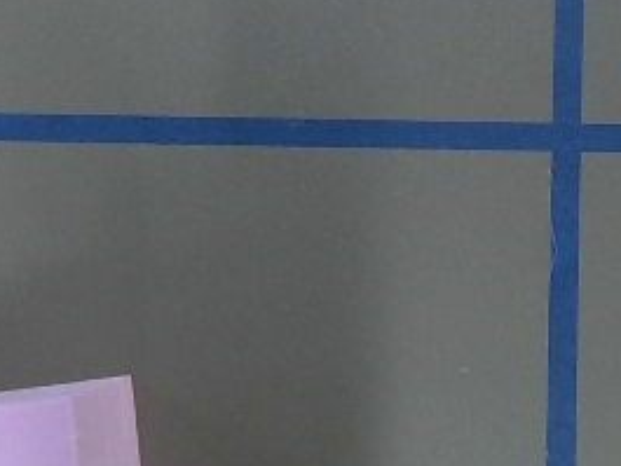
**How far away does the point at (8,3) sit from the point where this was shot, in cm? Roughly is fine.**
Estimated at 39 centimetres.

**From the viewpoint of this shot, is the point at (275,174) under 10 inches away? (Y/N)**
N

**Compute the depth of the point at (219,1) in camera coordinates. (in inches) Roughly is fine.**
15 inches, roughly.

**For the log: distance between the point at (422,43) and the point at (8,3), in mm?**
The distance is about 150 millimetres.

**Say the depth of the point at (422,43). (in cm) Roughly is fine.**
Looks like 38 centimetres.

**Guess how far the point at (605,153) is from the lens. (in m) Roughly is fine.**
Maybe 0.37 metres.

